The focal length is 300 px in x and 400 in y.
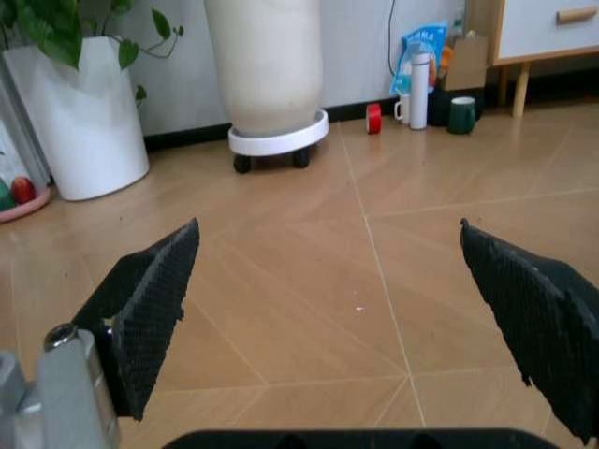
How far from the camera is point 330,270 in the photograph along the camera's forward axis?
24.96 inches

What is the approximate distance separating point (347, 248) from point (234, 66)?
0.610 m

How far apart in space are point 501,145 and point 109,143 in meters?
1.409

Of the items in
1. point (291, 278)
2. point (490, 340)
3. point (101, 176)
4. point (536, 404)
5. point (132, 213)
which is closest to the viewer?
point (536, 404)

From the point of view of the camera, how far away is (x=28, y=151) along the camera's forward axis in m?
1.272

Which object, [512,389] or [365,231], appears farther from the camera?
[365,231]

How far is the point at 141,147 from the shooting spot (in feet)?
4.217

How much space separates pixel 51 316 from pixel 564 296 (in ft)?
2.742

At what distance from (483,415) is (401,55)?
128.4 cm

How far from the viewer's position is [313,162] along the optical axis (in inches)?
44.73

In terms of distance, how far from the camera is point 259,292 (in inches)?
24.10

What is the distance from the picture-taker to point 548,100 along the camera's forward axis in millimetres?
1314

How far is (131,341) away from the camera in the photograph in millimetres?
78

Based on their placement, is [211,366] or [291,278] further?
[291,278]

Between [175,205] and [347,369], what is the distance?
0.765 meters

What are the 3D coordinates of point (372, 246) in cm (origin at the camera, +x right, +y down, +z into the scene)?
(17.0, 3.3, 68.0)

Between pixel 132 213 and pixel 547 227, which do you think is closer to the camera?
pixel 547 227

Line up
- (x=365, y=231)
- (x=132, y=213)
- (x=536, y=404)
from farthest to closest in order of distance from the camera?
(x=132, y=213)
(x=365, y=231)
(x=536, y=404)

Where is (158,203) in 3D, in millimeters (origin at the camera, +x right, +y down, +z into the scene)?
(-479, -61, 1048)

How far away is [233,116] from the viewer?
1078 mm

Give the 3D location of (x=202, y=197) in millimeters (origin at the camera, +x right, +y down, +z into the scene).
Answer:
(-320, -74, 1033)

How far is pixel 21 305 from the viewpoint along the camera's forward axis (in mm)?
694

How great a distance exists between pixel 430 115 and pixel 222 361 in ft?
3.747
